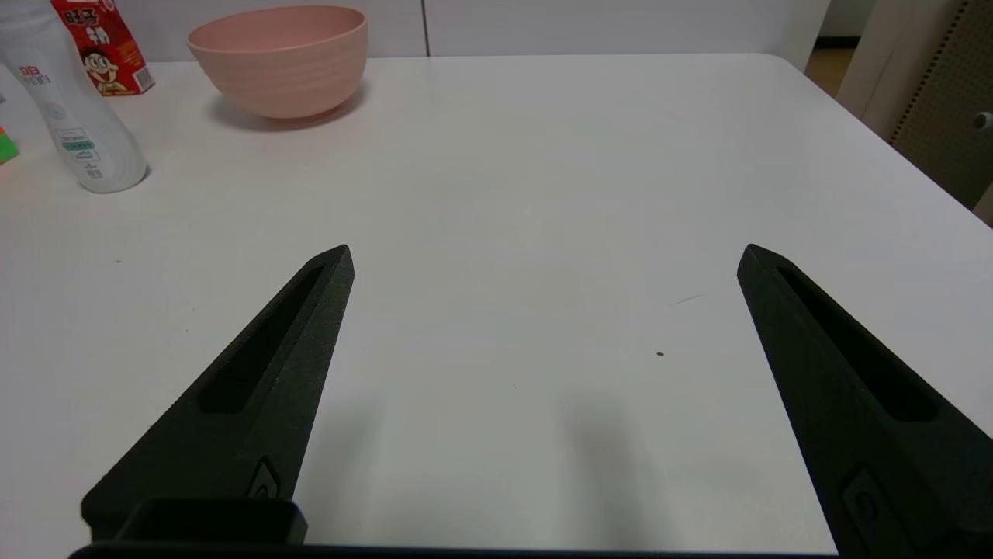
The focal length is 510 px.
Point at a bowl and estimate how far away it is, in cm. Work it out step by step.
Position in the image: (281, 55)
Opposite edges: (198, 62), (365, 62)
Apparent size = 365 - 198 = 167 px
Physical size ~ 13.1 cm
Depth = focal length * physical size / apparent size = 510 * 13.1 / 167 = 40.0 cm
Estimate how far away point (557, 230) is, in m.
0.32
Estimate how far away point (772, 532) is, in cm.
17.9
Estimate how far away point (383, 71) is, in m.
0.55
